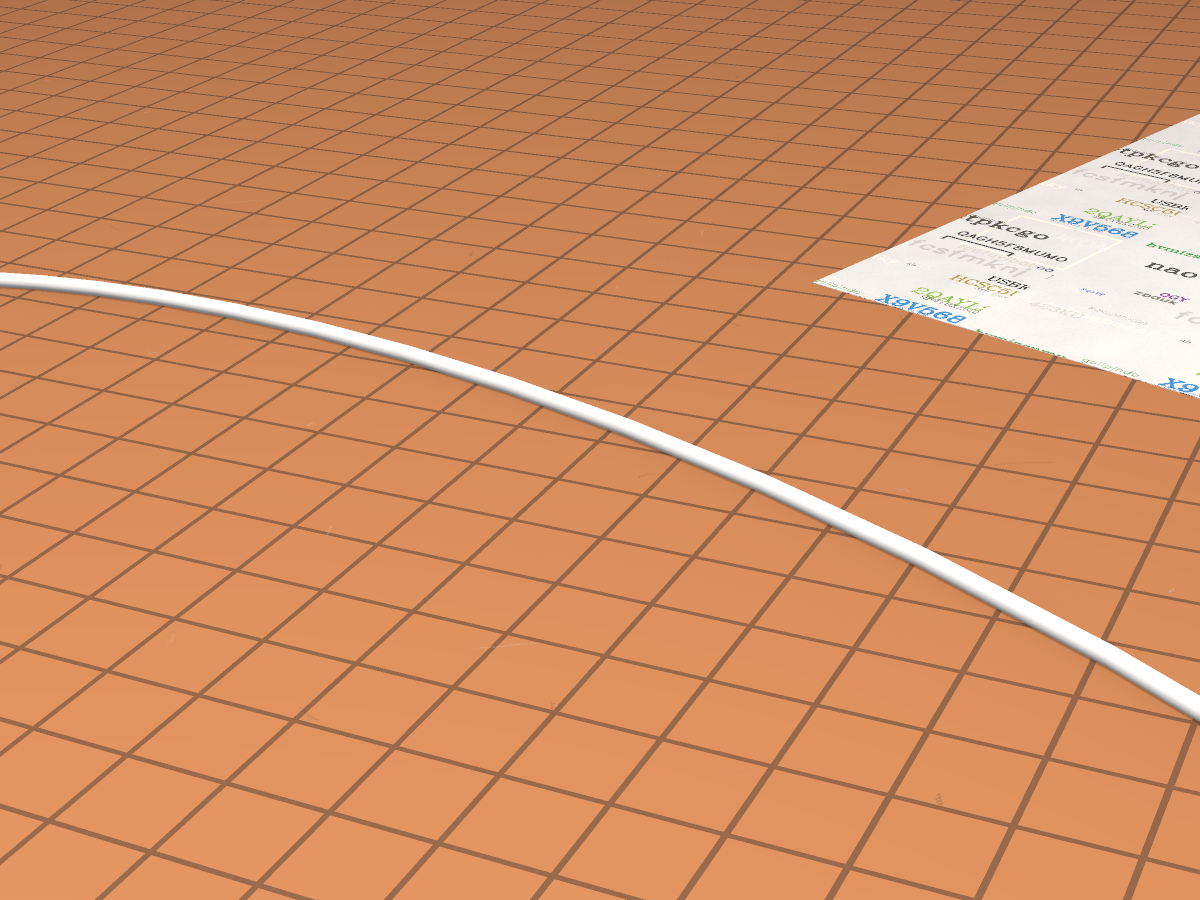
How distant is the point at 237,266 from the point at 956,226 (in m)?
0.217

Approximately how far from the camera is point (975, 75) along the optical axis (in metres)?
0.762

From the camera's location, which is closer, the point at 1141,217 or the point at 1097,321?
the point at 1097,321

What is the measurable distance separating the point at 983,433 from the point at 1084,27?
397 mm

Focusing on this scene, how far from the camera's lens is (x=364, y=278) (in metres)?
0.585

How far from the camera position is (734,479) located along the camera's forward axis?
0.458 meters

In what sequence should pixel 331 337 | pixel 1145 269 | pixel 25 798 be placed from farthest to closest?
pixel 1145 269 → pixel 331 337 → pixel 25 798

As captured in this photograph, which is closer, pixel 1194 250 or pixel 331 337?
pixel 331 337

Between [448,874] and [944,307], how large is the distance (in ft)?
0.893

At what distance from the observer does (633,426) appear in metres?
0.479

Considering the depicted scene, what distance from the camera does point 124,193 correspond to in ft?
2.171

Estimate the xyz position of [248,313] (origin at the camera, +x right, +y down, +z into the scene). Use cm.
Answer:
(-9.7, -3.8, 55.3)

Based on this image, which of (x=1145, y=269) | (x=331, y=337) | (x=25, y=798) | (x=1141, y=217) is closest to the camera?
(x=25, y=798)

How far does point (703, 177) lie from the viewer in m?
0.660

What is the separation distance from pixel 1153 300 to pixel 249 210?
0.924 ft

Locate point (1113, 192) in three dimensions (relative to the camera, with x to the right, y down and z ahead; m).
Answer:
(0.162, -0.081, 0.635)

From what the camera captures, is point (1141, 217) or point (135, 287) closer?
point (135, 287)

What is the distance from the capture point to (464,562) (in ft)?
1.408

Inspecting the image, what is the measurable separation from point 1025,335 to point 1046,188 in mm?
124

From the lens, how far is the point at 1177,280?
56.5 cm

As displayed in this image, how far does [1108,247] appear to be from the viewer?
1.938 ft

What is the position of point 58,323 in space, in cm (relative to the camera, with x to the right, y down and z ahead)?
(-15.1, -3.5, 55.9)

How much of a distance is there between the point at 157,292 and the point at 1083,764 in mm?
315
